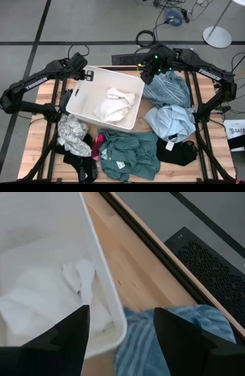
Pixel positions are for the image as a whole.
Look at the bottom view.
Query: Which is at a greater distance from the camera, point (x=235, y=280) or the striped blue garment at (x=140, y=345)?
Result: point (x=235, y=280)
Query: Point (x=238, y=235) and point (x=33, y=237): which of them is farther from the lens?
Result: point (x=238, y=235)
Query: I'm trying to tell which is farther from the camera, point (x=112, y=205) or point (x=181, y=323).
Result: point (x=112, y=205)
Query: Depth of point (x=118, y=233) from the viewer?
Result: around 48.5 centimetres
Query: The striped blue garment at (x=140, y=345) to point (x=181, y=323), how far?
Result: around 24.9 centimetres
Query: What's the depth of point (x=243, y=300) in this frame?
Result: around 66.3 centimetres
